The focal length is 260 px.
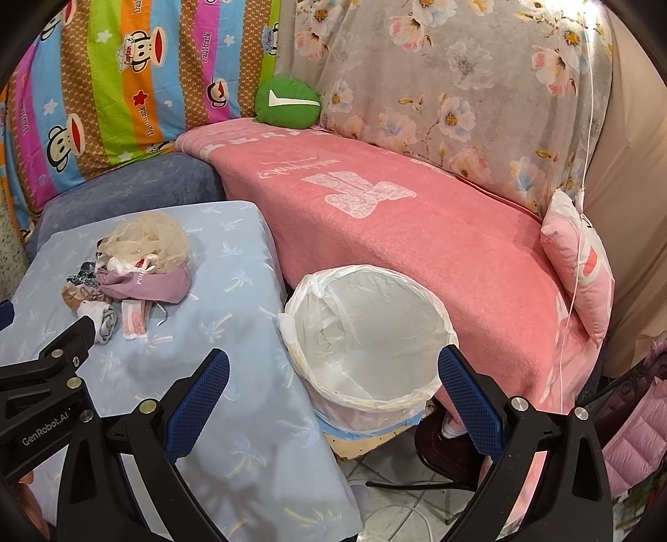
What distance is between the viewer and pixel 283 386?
27.4cm

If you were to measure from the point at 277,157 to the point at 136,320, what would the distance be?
643 millimetres

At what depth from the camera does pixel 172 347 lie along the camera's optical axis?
277 millimetres

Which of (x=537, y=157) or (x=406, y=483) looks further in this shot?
(x=406, y=483)

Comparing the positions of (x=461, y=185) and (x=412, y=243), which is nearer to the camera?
(x=412, y=243)

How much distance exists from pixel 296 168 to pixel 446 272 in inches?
19.36

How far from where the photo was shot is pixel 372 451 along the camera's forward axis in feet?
2.747

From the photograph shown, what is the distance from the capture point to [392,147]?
1.024m

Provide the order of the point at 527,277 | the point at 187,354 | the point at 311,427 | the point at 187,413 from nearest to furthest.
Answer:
the point at 187,413
the point at 311,427
the point at 187,354
the point at 527,277

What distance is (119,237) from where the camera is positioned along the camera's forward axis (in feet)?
0.977

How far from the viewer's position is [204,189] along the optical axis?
78.7 centimetres

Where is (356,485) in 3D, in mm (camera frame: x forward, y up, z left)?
(724, -753, -77)

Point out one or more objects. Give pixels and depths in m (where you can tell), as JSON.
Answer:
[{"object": "pink-covered sofa", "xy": [417, 216], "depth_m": 0.563}, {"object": "pink pillow", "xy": [580, 266]}, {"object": "white-lined bin", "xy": [367, 342], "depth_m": 0.526}]

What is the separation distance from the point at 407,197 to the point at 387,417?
530 mm

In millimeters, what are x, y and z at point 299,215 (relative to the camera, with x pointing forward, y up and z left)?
(544, 140, 78)

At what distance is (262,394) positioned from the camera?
0.262m

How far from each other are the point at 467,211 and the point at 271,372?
0.650 m

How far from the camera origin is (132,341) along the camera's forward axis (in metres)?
0.265
